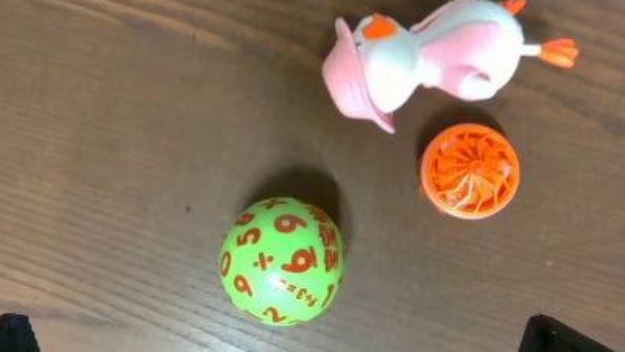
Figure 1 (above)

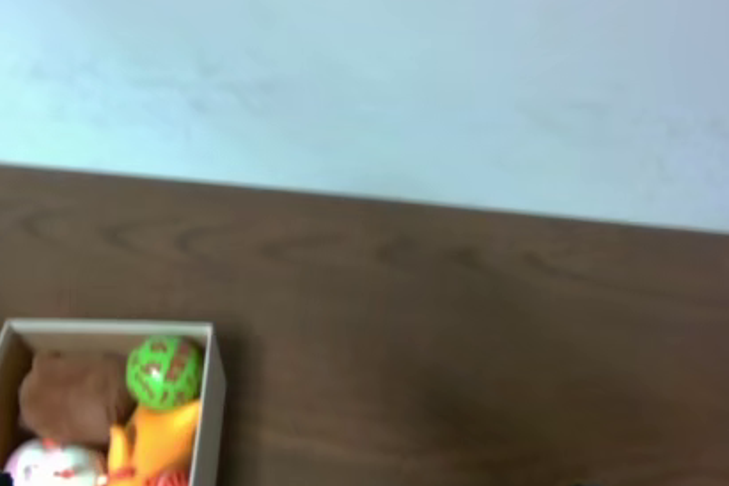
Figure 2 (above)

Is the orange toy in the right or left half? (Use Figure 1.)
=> right
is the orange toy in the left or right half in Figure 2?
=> left
